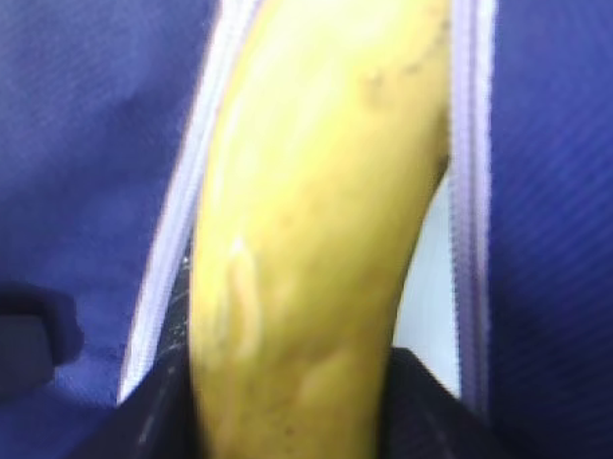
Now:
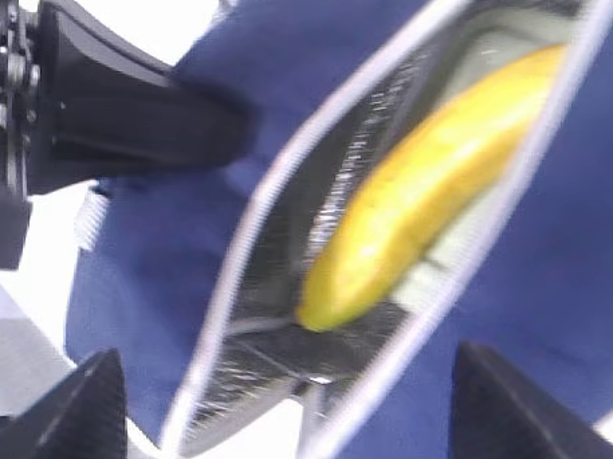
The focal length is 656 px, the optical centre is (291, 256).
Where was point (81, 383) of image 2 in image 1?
on the gripper
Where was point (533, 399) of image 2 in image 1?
on the gripper
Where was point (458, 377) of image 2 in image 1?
on the gripper
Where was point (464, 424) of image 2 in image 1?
on the gripper
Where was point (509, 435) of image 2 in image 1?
on the gripper
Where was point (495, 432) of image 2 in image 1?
on the gripper
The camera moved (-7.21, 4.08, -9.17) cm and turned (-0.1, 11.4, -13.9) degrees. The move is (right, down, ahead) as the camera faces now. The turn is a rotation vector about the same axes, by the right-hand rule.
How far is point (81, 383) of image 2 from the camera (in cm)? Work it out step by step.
Same point in image 1: it moves with the camera, so can't triangulate
Depth ≈ 10.2 cm
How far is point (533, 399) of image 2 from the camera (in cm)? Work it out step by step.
Same point in image 1: it moves with the camera, so can't triangulate
Depth ≈ 9.7 cm
